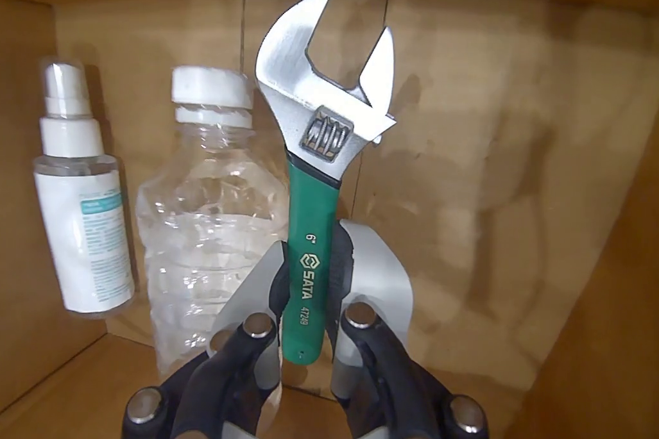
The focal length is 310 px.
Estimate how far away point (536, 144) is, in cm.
11.9
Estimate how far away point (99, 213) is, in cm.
16.4
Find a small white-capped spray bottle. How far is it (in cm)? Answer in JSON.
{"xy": [77, 179], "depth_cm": 15.2}
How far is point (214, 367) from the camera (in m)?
0.07
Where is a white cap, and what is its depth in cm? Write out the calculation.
Position in the image: (222, 92)
Edge pixels: (171, 93), (252, 99)
Apparent size = √((252 − 171)² + (99 − 93)²) = 81 px
Physical size ≈ 3.3 cm
Depth = focal length × physical size / apparent size = 310 × 3.3 / 81 = 12.6 cm
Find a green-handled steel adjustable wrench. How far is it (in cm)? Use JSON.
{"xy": [325, 120], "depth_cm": 9.8}
